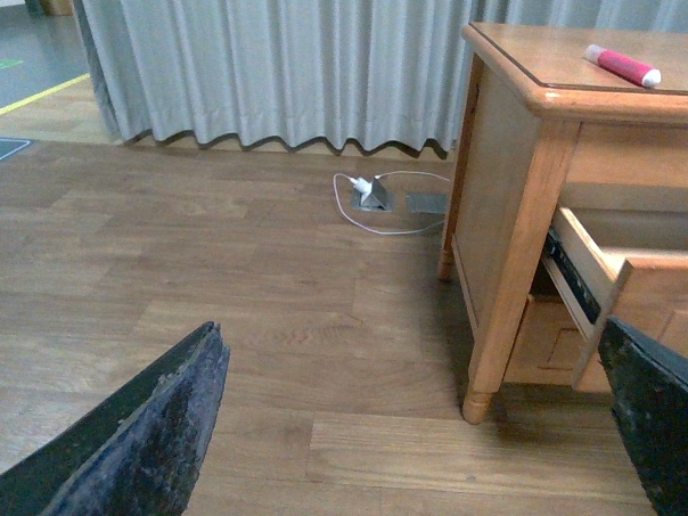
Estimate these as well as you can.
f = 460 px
How far into the scene is the pink marker, counting from the camera?

Roughly 39.7 cm

Compute the distance between the fingertips and the drawer at (650,268).

Roughly 30.7 cm

Need the vertical delta between the gripper's pointing axis and the pink marker in end-effector coordinates.

0.6 cm up

quick check: the pink marker left or right of the tool tip

Right

